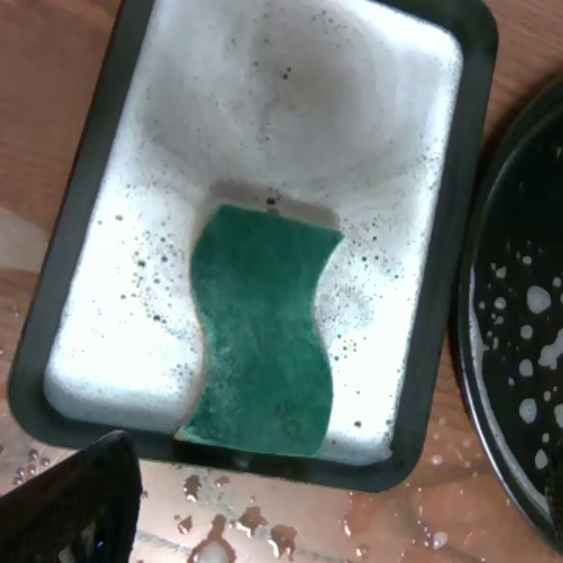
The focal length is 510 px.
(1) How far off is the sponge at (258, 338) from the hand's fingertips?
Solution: 152 millimetres.
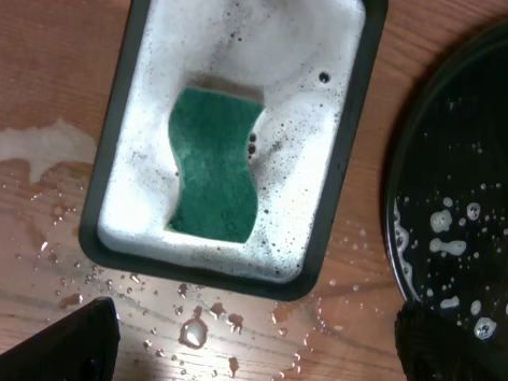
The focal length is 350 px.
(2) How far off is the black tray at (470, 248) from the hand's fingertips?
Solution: 322 millimetres.
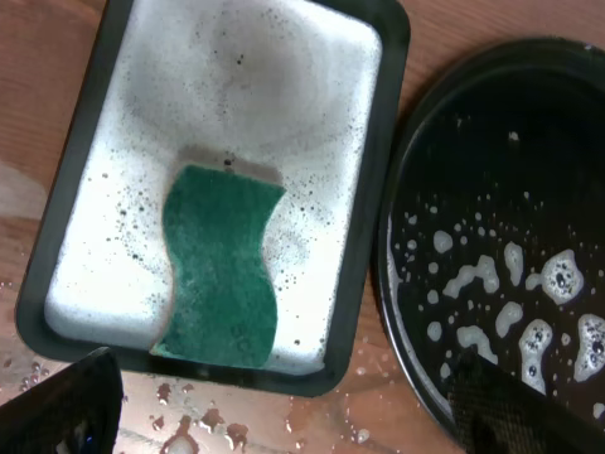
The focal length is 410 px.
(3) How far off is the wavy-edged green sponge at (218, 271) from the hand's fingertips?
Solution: 152 millimetres.
